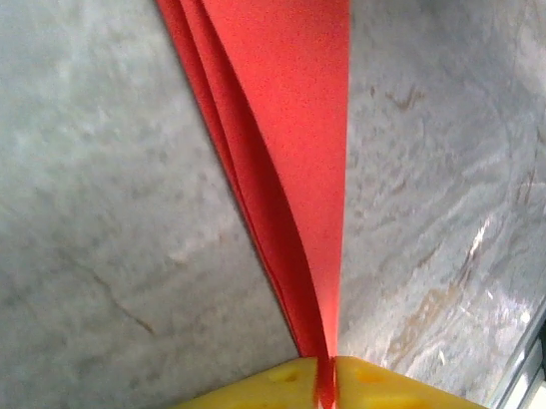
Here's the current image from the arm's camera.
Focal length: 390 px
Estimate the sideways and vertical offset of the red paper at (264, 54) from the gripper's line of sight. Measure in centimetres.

left: 1.1 centimetres and up: 7.0 centimetres

